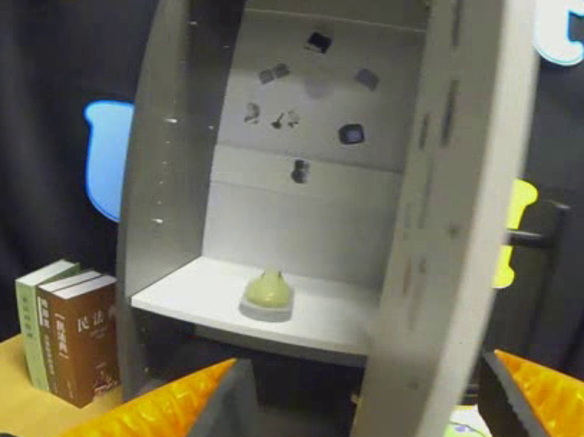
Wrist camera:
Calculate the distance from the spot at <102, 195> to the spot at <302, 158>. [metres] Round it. roughly 0.44 m
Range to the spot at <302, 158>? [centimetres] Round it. roughly 79 cm
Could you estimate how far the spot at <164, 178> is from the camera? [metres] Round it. roughly 0.64 m
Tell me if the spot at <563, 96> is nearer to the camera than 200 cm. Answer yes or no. yes
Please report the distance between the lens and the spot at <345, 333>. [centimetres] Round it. roughly 59 cm
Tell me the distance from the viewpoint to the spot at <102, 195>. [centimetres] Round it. roughly 93 cm
